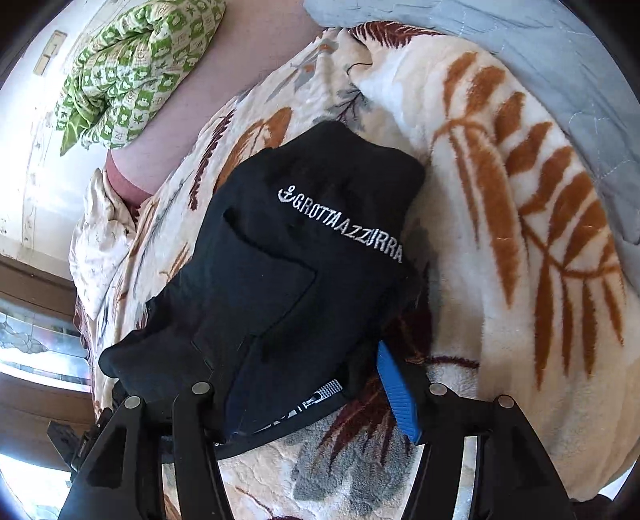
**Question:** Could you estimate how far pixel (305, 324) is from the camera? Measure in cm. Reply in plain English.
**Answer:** Maybe 12.0 cm.

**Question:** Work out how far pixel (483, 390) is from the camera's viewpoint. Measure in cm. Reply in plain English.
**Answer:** Pixel (483, 390) sits about 7.5 cm away.

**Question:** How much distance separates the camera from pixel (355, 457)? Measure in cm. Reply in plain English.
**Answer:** Approximately 10.6 cm.

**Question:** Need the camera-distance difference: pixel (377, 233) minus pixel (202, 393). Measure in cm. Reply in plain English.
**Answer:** It's 4.1 cm farther away.

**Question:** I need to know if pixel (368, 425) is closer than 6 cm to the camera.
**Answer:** No

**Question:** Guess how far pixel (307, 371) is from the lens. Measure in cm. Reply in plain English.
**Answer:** It's about 11.7 cm away.

